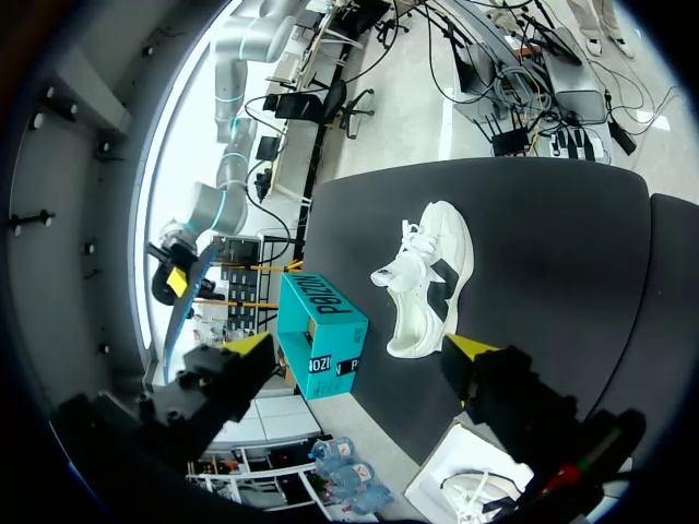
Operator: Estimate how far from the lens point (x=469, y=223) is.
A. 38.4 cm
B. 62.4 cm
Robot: A.
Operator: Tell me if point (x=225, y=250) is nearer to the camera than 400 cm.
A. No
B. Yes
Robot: B.
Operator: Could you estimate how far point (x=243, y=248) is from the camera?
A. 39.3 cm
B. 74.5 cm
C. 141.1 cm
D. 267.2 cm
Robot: D.
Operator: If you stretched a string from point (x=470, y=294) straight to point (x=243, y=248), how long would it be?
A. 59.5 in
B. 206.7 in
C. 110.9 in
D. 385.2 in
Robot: C.
